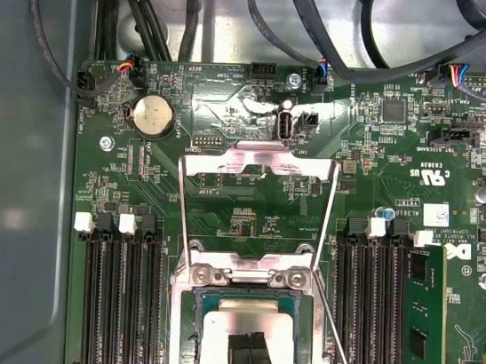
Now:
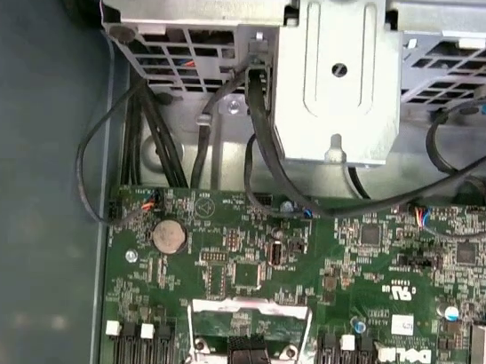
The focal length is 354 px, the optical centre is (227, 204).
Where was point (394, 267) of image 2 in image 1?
[422, 147]
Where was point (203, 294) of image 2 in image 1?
[195, 186]
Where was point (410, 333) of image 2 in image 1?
[446, 224]
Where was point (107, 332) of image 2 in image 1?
[77, 228]
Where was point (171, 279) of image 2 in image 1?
[156, 170]
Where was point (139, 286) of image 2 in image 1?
[117, 180]
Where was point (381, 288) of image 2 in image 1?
[409, 173]
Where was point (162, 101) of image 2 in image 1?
out of view
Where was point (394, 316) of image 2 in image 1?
[425, 205]
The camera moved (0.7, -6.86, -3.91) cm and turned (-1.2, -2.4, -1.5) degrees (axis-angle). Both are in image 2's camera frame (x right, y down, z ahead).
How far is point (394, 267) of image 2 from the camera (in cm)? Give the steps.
Match in image 1: (422, 147)
Lens distortion: small
Corrected for the turn = (422, 147) rotated by (1.2, 2.4, 1.5) degrees = (444, 143)
Disparity in y = 143 - 267 = -124 px
Pixels from centre = 143 - 204 = -61 px
Depth = (focal length * move down - pixels from centre * move ahead) / disparity = (354 * (-6.86) - (-61) * (-3.91)) / (-124) = (-2428.44 - 238.51) / (-124) = -2666.95 / (-124) = 21.5 cm
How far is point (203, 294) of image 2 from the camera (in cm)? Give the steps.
Match in image 1: (195, 186)
Lens distortion: small
Corrected for the turn = (195, 186) rotated by (1.2, 2.4, 1.5) degrees = (210, 178)
Disparity in y = 178 - 294 = -116 px
Pixels from centre = 178 - 204 = -26 px
Depth = (focal length * move down - pixels from centre * move ahead) / disparity = (354 * (-6.86) - (-26) * (-3.91)) / (-116) = (-2428.44 - 101.66) / (-116) = -2530.1 / (-116) = 21.8 cm
